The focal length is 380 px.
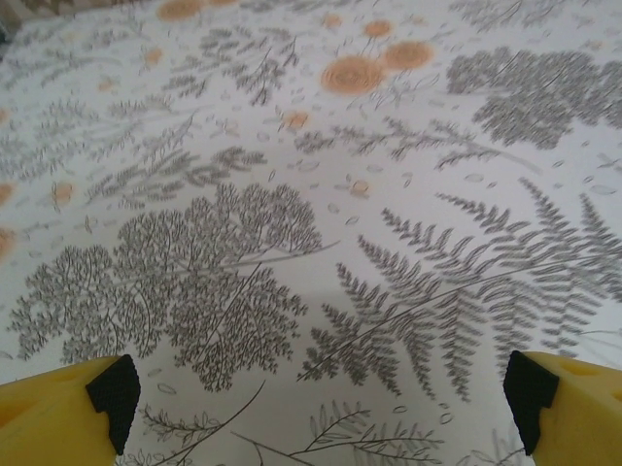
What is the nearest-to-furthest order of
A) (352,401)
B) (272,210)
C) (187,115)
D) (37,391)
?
(37,391), (352,401), (272,210), (187,115)

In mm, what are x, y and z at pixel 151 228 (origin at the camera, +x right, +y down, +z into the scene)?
(-88, -3, 202)

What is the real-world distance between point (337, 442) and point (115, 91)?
0.270 metres

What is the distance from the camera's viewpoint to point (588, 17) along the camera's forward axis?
254 mm

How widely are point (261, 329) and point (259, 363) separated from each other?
0.015 metres

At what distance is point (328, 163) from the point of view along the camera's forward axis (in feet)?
0.695

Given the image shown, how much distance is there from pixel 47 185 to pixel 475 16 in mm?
309

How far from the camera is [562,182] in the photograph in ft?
0.618

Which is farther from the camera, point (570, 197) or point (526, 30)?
point (526, 30)

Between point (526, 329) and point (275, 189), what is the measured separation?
0.136 m

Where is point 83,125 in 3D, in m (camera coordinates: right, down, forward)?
(-0.157, -0.073, 0.255)

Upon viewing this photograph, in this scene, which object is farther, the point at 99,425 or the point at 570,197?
the point at 570,197

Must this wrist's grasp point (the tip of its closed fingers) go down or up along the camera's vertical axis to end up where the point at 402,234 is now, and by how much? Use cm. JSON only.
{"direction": "up", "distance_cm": 3.4}

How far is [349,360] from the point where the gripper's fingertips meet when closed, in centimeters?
6.5

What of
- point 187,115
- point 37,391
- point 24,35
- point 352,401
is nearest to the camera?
point 37,391

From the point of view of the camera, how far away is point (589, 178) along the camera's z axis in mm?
188

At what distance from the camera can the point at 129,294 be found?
0.600 ft

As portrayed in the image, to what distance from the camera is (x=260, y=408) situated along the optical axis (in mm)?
150

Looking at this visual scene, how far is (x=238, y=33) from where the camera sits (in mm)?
292

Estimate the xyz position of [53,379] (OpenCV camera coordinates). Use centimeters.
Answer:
(-5.4, 3.0, 7.8)

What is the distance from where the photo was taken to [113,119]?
25.5 cm

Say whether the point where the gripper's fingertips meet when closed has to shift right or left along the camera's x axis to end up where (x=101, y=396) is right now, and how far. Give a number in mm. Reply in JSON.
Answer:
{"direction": "left", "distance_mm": 48}

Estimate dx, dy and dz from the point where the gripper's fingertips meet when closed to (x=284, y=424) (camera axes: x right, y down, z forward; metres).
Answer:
(-0.013, 0.040, 0.052)

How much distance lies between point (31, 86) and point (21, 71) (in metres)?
0.028

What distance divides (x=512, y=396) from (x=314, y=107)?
0.194 metres

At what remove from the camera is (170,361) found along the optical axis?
16.4cm

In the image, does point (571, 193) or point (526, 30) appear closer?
point (571, 193)
